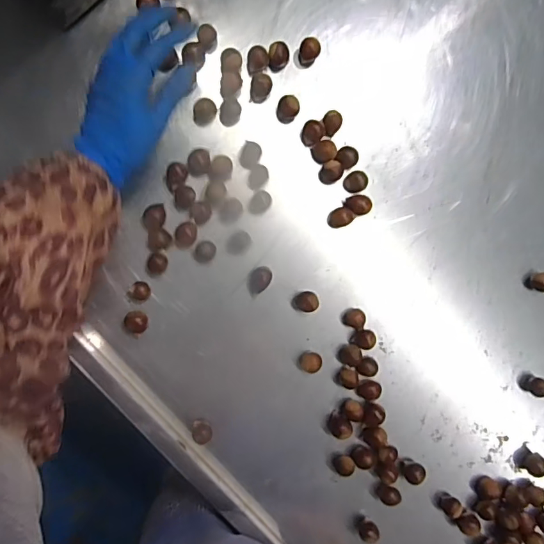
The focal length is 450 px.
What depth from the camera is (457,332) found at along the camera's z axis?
50.4 cm

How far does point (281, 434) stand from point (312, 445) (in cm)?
3.7

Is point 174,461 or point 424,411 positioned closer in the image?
point 174,461

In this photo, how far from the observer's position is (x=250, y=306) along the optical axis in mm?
476

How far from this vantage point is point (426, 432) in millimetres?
503

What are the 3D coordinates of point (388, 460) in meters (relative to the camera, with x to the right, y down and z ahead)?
(0.123, 0.200, 0.479)

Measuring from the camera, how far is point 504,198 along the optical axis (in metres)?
0.51

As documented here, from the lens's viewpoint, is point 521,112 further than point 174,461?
Yes

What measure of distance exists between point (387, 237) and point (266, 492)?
0.998 ft

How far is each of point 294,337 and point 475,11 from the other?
15.75 inches

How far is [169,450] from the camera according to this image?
44.9 centimetres

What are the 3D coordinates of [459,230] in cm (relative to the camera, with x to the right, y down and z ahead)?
(20.4, -4.5, 50.0)

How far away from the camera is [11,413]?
289 mm

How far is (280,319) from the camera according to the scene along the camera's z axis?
47.9 cm

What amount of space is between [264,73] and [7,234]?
30.1 cm

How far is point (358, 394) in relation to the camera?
49.0cm

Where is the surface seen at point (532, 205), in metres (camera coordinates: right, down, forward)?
(0.288, -0.074, 0.511)

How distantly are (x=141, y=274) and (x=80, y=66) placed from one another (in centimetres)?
21.8

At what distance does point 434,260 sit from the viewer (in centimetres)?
49.5

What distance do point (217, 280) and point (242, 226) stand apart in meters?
0.06

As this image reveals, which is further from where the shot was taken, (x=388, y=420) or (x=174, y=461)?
(x=388, y=420)
